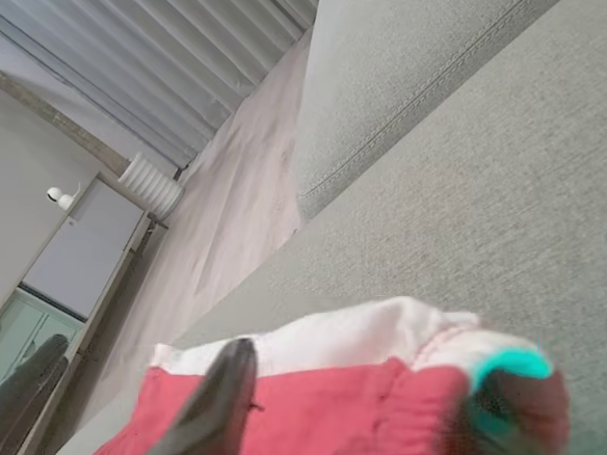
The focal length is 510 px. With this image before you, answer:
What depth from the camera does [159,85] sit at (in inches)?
153.13

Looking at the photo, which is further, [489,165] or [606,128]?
[489,165]

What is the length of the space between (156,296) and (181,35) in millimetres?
2073

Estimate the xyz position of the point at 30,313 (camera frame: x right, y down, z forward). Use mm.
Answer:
(-1165, 369, 2229)

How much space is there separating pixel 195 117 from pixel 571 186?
13.187 ft

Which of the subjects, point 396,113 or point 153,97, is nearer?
point 396,113

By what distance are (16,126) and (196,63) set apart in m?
1.220

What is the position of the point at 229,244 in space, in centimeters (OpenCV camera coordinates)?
(-27.2, 6.7, 192.6)

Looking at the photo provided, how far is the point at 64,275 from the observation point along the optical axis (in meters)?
2.469

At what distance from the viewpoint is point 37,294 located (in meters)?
2.302

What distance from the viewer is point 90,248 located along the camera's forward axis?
2677 millimetres

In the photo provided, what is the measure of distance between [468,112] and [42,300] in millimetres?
2416

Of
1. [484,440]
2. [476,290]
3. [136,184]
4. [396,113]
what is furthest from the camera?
[136,184]

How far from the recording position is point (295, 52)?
3.406 m

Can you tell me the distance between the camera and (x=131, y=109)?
13.158ft

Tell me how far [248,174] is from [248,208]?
37.1 centimetres

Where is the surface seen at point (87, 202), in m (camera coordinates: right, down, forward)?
(-1.151, -0.126, 2.880)

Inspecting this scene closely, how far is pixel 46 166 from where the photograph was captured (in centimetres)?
319.5

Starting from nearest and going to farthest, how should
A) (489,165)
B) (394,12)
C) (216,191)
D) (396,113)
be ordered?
1. (489,165)
2. (396,113)
3. (394,12)
4. (216,191)

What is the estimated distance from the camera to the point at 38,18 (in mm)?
3716

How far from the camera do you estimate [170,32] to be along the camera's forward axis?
3678mm

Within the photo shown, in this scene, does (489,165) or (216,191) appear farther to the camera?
(216,191)

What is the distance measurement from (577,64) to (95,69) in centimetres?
411.4
